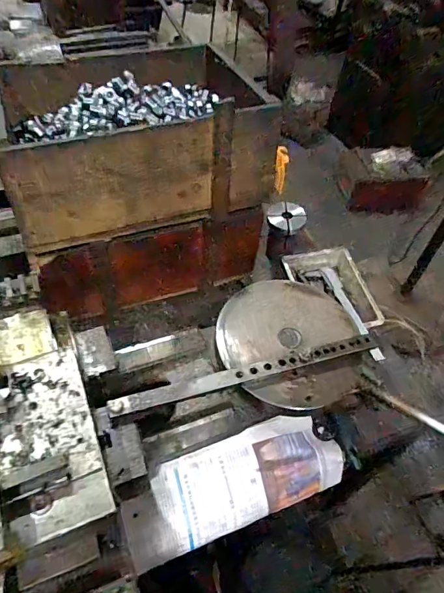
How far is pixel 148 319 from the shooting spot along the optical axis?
2.480ft

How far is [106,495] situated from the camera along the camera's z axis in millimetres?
386

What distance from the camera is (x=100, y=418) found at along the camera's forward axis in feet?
1.581

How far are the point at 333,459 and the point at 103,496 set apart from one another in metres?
0.346

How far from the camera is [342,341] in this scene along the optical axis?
0.560 meters

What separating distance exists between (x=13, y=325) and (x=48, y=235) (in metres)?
0.122

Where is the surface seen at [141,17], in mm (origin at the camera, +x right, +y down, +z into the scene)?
(-197, -684, 1091)

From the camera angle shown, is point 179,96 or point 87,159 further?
point 179,96

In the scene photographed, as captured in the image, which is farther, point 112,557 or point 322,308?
point 322,308

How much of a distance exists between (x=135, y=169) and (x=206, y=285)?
0.268 meters

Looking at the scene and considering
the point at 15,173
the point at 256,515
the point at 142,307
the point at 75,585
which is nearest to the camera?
the point at 75,585

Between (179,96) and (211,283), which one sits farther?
(211,283)

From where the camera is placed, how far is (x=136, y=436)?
47.8 cm

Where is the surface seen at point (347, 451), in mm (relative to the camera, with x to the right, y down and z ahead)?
(178, 218, 627)

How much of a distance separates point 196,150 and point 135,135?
8.1 centimetres

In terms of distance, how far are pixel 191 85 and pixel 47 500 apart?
63.0 cm

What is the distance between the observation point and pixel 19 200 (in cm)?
51.9

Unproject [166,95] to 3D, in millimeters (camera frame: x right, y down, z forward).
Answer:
(-83, -302, 668)

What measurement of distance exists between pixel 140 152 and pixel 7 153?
15.1cm

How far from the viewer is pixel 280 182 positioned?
3.338 feet

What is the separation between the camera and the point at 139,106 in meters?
0.617

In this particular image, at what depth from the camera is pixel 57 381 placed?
451 millimetres

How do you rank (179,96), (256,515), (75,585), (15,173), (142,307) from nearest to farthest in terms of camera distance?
(75,585) < (15,173) < (256,515) < (179,96) < (142,307)
